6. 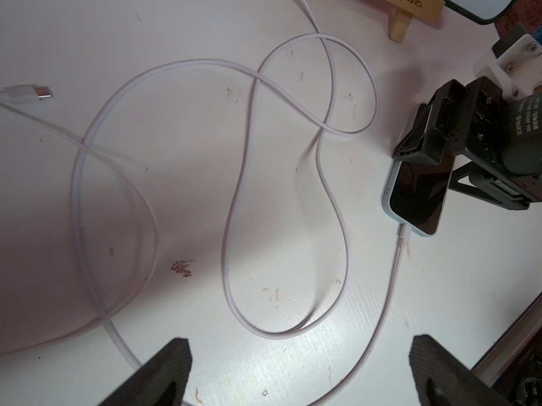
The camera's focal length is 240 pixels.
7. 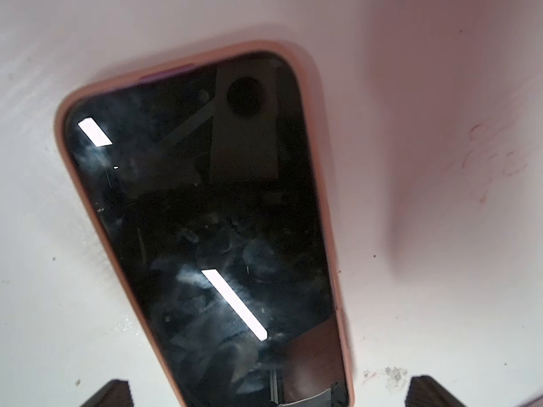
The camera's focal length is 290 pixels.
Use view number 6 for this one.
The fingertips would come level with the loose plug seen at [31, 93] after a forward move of 13.0 cm.
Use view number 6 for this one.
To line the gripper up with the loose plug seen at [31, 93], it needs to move 19.7 cm to the left.
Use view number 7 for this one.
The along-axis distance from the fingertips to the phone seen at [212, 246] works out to 2.5 cm.
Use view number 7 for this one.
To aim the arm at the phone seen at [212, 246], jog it 2.0 cm to the left and 3.6 cm up.
